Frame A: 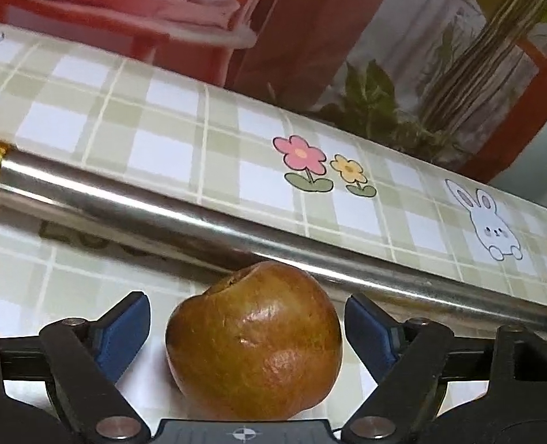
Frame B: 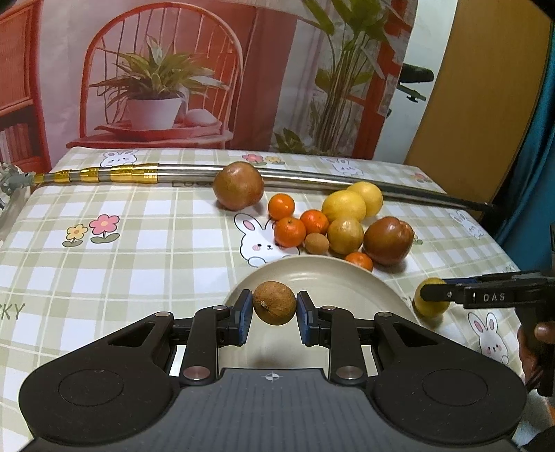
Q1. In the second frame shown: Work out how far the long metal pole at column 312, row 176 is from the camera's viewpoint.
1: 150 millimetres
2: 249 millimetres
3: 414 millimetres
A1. 3: 414 millimetres

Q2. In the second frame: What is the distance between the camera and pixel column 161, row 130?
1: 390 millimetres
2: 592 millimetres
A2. 2: 592 millimetres

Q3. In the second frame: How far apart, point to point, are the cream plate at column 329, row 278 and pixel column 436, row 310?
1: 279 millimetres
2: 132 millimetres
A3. 2: 132 millimetres

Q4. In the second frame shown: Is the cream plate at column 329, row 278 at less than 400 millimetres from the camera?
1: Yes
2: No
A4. 1: Yes

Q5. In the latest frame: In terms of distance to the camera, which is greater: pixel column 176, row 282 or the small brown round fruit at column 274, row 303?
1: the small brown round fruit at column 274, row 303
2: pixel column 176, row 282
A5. 2: pixel column 176, row 282

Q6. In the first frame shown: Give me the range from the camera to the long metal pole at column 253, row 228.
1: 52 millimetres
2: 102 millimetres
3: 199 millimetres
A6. 3: 199 millimetres

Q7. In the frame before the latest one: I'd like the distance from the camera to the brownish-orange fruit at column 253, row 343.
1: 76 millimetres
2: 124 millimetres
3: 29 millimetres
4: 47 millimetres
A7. 2: 124 millimetres

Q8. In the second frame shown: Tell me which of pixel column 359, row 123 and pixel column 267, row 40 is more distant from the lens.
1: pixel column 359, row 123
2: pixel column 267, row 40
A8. 1: pixel column 359, row 123

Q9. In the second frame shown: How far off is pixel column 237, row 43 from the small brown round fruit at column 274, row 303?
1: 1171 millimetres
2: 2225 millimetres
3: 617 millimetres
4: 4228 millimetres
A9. 3: 617 millimetres

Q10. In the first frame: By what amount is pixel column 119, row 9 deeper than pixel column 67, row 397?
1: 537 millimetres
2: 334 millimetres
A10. 2: 334 millimetres

